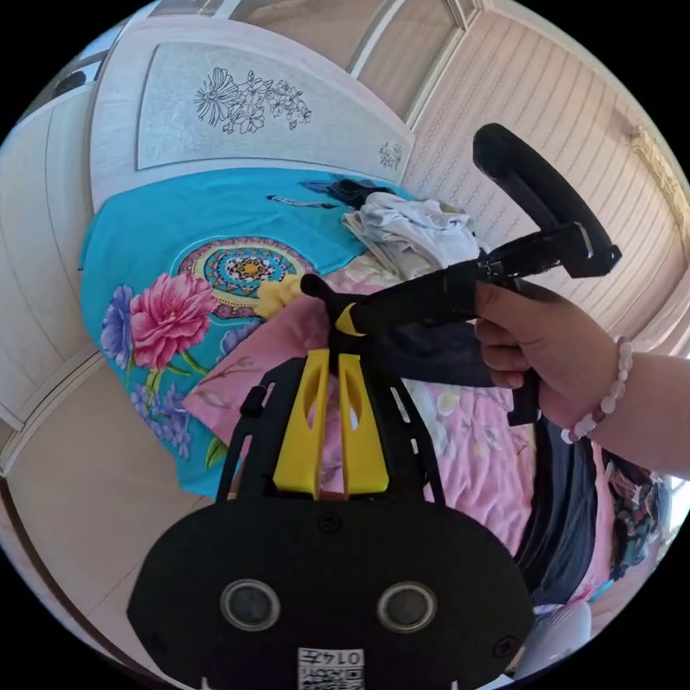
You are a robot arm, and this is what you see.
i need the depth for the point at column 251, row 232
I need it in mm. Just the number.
289

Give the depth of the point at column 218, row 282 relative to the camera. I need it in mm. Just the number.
213

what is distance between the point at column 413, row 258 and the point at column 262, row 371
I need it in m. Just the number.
0.304

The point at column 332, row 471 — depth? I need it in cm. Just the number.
14.2

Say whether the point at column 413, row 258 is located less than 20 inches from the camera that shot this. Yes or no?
Yes

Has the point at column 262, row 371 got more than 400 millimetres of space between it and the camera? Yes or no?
No

